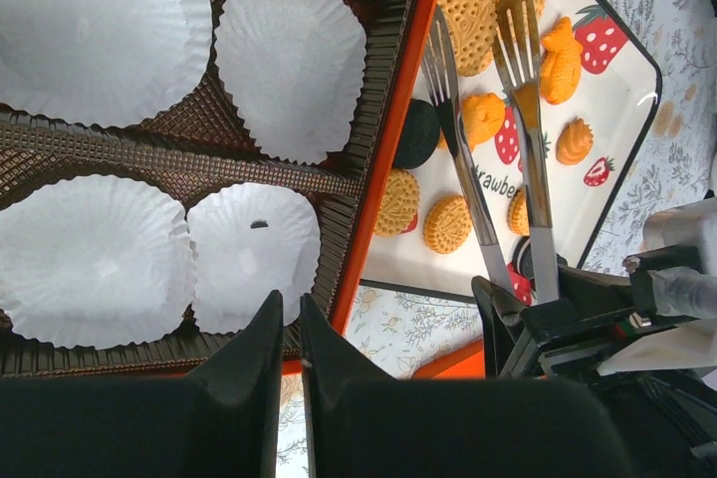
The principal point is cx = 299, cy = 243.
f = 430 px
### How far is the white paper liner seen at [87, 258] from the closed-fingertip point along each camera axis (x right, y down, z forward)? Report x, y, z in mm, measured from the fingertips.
(-105, -11, 67)

